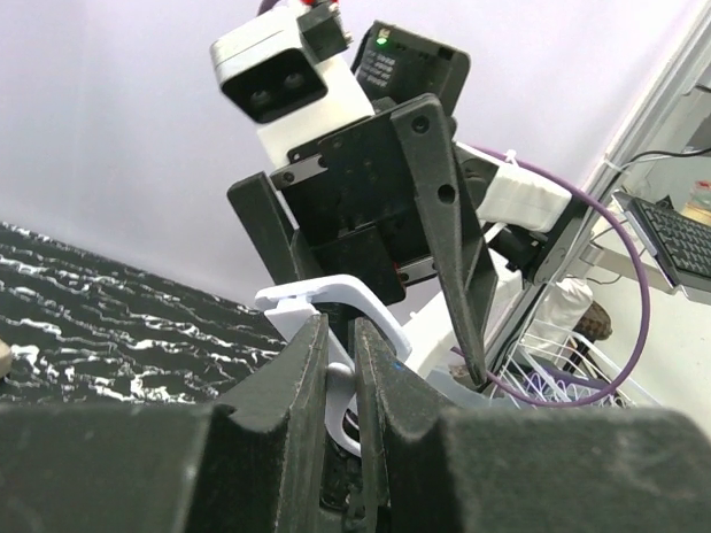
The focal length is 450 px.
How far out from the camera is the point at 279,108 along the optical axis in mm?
218

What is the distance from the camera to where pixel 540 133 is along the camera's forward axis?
69.4 centimetres

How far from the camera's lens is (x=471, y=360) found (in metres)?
0.18

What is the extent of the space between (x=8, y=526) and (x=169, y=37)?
761 millimetres

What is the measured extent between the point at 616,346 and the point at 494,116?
85.14 inches

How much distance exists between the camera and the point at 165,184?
2.425 ft

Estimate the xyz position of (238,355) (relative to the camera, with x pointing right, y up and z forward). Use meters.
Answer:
(-0.179, -0.136, 0.680)

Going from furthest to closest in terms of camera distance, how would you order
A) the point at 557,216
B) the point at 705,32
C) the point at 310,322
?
1. the point at 705,32
2. the point at 557,216
3. the point at 310,322

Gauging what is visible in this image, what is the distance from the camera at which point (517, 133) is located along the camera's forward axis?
0.69m

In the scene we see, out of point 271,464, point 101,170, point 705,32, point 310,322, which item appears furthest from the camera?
point 101,170

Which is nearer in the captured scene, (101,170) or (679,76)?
(679,76)

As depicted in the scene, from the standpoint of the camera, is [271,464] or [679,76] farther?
[679,76]

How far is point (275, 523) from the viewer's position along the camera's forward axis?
6.2 centimetres

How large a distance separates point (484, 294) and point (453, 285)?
41mm

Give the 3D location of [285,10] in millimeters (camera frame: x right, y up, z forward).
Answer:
(-29, 107, 188)

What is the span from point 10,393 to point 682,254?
87.0cm

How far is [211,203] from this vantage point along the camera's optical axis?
0.75m

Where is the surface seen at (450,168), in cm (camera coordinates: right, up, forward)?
(4.2, 4.3, 20.0)

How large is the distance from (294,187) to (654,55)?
66.6cm

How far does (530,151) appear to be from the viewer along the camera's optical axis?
70.5 cm

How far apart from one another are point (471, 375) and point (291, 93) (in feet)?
0.49

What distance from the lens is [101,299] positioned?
673 mm

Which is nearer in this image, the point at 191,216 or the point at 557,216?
the point at 557,216
